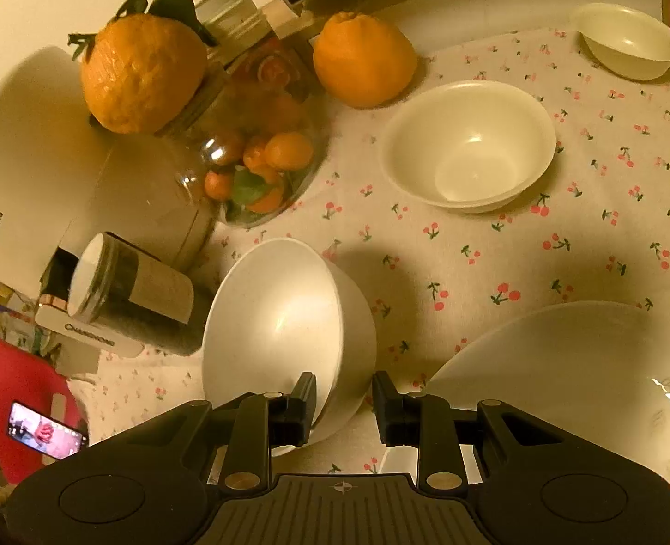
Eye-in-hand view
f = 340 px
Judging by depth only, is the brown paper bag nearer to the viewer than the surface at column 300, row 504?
no brown paper bag in view
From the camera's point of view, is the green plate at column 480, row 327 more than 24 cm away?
not in view
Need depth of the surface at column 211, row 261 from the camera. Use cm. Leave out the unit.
32.5
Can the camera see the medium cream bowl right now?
yes
